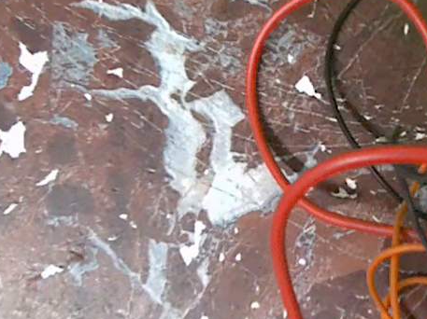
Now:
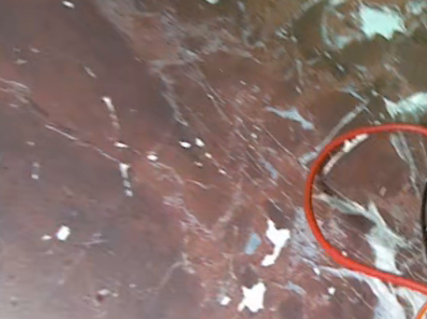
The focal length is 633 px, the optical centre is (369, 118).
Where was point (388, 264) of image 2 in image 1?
[177, 74]
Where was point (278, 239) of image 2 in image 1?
[35, 64]
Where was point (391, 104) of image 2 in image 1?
out of view
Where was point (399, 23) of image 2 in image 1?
out of view
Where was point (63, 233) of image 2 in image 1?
out of view
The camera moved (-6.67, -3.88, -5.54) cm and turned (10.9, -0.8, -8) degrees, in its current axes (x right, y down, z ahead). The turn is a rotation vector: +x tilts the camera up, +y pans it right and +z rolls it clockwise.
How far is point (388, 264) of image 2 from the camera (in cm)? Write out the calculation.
Match in image 1: (177, 74)
Lens distortion: small, but non-square pixels can throw off triangulation
Estimated depth ≈ 25.8 cm
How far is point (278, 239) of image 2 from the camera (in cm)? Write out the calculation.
Match in image 1: (35, 64)
Lens distortion: small, but non-square pixels can throw off triangulation
Estimated depth ≈ 26.1 cm
